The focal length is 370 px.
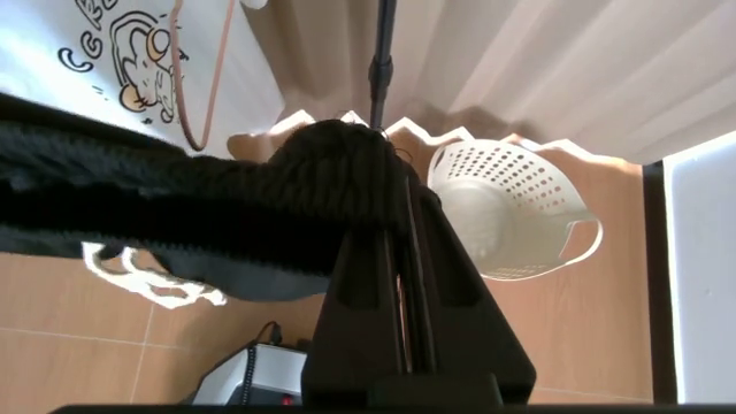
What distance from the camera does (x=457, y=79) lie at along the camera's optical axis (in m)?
1.014

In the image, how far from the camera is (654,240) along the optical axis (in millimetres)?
1320

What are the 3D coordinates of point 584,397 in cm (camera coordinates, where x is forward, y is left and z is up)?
(122.0, -70.8, -60.5)

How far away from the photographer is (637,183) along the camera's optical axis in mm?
1435

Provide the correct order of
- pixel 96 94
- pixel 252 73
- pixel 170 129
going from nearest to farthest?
pixel 96 94 → pixel 170 129 → pixel 252 73

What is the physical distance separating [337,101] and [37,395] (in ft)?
4.430

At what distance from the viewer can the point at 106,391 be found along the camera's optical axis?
1.228 meters

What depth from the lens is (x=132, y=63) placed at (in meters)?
0.554

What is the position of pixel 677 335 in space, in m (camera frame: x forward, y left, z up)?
(1.174, -0.973, -0.388)

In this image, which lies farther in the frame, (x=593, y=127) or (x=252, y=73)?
(x=593, y=127)

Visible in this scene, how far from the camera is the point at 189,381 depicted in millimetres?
1229

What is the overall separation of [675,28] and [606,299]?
0.906 m

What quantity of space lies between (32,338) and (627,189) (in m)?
2.161

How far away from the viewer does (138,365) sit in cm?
124.1

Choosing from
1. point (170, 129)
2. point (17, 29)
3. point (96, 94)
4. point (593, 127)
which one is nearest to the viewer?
point (17, 29)

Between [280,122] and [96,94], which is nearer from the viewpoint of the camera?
[96,94]

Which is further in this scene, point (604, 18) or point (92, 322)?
point (92, 322)

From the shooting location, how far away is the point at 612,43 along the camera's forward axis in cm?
79.7

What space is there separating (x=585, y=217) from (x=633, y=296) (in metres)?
0.550

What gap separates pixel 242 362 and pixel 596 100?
1191 mm

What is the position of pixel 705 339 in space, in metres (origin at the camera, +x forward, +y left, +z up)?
(1.082, -0.974, -0.370)

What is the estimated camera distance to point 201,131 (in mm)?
840

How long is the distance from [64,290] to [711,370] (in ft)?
6.593
